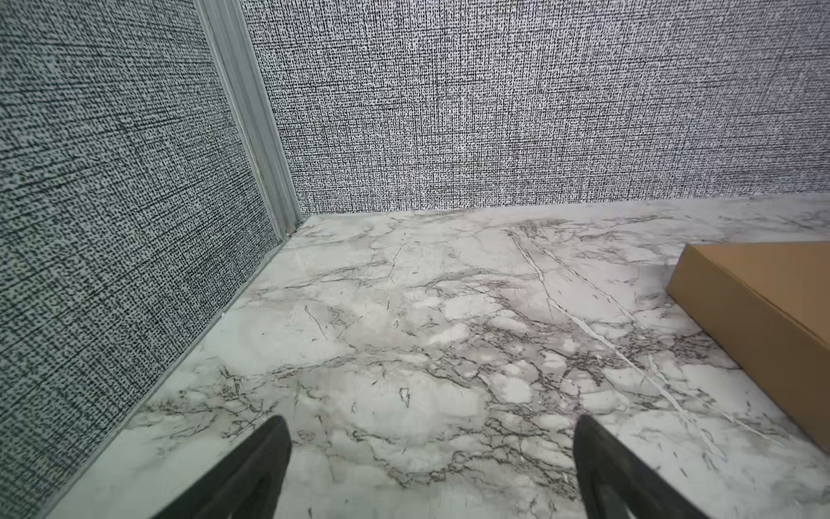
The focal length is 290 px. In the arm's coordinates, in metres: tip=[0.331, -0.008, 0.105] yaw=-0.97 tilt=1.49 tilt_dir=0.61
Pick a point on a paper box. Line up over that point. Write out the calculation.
Paper box: at (764, 310)
Where the gripper would land: below the picture
Error right in the picture: about 0.232 m
Error up in the picture: about 0.100 m
Picture right, in the arm's axes = (cos(yaw), sin(yaw)) = (cos(-0.97), sin(-0.97)) = (0.565, -0.825)
Picture up, in the arm's axes = (-sin(yaw), cos(yaw)) = (0.825, 0.565)
Move = error right * picture right + error up * picture up = 0.232 * (0.565, -0.825) + 0.100 * (0.825, 0.565) = (0.214, -0.135) m
New position = tip + move = (0.331, -0.008) + (0.214, -0.135) = (0.545, -0.143) m
Distance to move = sqrt(0.214^2 + (-0.135)^2) = 0.253 m
Already lined up (within 0.02 m)? 0.253 >= 0.02, so no
